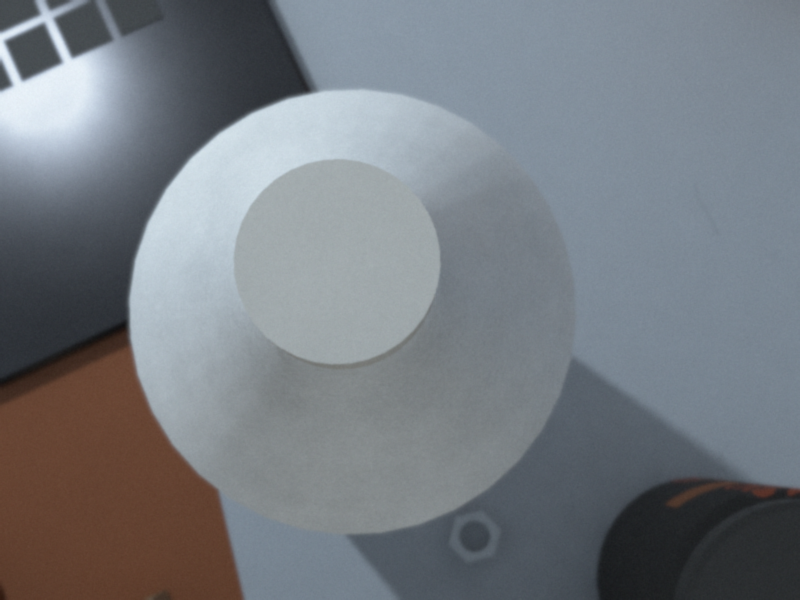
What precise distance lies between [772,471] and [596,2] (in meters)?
0.178

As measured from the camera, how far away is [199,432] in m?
0.281

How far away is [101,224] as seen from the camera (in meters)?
0.520

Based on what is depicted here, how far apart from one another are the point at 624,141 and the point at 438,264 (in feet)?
1.083

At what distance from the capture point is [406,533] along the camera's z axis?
1.714 feet

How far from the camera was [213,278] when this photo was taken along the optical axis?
256 mm

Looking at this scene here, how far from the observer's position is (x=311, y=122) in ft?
0.922

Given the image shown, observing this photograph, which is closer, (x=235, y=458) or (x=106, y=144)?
(x=235, y=458)

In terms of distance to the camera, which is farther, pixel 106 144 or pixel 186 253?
pixel 106 144

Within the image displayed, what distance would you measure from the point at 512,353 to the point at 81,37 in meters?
0.303

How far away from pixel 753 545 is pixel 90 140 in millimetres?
271

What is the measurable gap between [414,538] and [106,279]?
139 mm

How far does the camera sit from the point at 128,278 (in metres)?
0.518

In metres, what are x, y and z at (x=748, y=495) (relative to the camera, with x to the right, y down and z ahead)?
(0.092, 0.052, 0.398)

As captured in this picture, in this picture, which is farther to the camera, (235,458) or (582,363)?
(582,363)

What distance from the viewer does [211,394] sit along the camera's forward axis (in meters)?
0.269

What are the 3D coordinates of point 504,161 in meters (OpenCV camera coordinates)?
(0.020, -0.027, 0.294)

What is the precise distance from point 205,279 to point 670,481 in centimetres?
29.2

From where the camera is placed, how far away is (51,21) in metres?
0.527

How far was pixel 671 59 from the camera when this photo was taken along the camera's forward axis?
0.538 meters

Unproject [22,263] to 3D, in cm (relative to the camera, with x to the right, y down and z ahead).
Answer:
(-13.0, -1.3, 51.9)
